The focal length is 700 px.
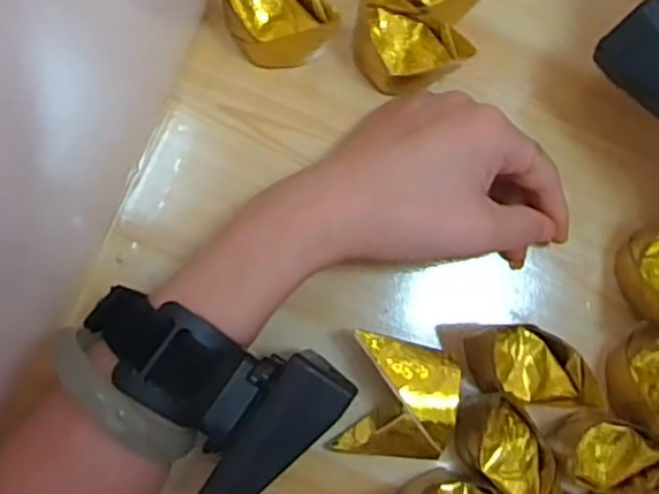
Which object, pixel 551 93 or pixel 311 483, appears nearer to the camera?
pixel 311 483

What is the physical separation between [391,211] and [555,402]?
116 mm

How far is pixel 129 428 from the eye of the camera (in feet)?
0.825

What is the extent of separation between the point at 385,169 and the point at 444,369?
0.291 ft

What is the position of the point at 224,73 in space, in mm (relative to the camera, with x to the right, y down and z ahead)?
(-49, -81, 328)

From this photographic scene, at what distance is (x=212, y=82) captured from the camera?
32.6cm

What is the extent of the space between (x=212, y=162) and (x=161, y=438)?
0.404ft

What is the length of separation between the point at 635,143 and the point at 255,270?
21.0 cm

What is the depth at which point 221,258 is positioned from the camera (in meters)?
0.266

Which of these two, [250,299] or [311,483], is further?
[311,483]

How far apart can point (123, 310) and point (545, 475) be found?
0.615 feet

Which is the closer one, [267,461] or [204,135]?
[267,461]

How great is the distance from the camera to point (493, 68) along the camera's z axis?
1.127 ft

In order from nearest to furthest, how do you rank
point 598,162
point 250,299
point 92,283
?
point 250,299 < point 92,283 < point 598,162

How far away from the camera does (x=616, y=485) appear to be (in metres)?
0.306

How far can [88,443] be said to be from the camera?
0.244 metres

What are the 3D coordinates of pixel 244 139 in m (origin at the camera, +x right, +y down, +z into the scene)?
(-0.038, -0.049, 0.321)

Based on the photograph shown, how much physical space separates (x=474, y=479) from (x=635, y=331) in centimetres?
11.0

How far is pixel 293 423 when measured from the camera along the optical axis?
27.7cm

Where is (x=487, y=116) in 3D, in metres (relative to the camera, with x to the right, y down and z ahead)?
(0.064, -0.052, 0.279)

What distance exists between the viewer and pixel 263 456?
0.278 metres

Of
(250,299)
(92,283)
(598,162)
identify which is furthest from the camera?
(598,162)

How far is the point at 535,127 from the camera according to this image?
34.3 centimetres
